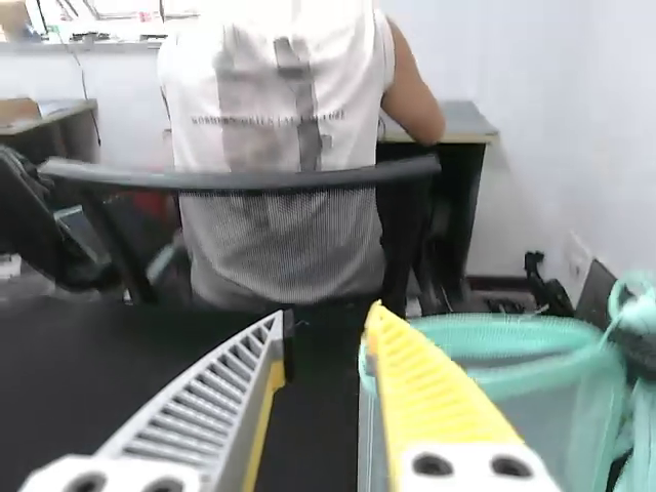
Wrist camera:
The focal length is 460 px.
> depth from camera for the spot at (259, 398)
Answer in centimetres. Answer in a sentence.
I'd say 10.9cm.
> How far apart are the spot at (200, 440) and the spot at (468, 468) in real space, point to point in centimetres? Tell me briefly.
Around 4.9cm, point to point.
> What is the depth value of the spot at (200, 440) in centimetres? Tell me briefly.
About 8.9cm.
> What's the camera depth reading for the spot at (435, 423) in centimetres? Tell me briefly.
Approximately 8.8cm.
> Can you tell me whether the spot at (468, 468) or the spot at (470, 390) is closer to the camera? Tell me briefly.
Should be the spot at (468, 468).
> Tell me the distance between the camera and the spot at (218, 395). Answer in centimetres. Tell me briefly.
Roughly 10.1cm from the viewpoint.
